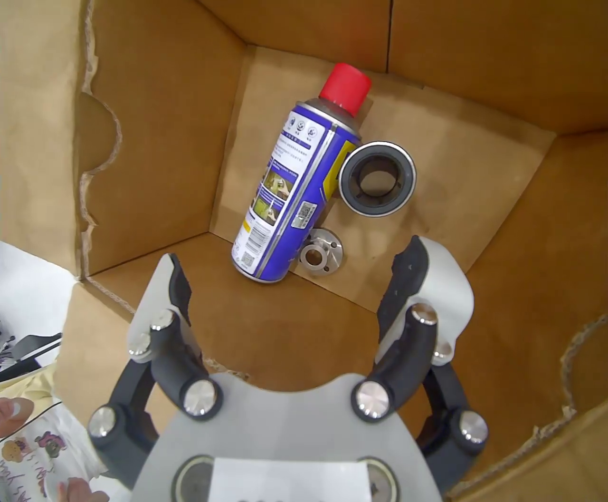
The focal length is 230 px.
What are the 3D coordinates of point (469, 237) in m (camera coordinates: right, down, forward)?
(0.164, -0.005, 0.203)

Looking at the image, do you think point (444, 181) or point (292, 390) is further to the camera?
point (444, 181)

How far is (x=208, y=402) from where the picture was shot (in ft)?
0.176

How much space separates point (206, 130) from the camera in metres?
0.223

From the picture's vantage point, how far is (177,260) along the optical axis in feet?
0.358

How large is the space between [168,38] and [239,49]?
82 mm

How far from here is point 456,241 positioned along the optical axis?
0.681ft

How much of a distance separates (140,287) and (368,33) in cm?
24.7

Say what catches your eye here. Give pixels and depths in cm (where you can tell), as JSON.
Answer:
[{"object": "dark bearing ring", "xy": [377, 177]}, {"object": "blue spray can", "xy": [295, 190], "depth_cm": 18.1}, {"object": "small metal flange", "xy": [322, 257], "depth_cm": 23.9}, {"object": "cardboard box", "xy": [156, 118], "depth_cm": 17.2}]

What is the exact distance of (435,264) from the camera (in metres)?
0.082

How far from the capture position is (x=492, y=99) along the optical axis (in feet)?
0.502

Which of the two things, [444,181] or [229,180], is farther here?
[229,180]

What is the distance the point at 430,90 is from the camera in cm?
17.8

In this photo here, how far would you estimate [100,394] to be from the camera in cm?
16.7

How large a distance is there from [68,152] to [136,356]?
143 millimetres

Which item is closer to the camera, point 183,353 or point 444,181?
point 183,353

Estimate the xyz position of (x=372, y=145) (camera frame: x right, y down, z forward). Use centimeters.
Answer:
(5.2, -6.5, 14.8)

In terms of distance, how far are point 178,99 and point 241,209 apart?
128mm
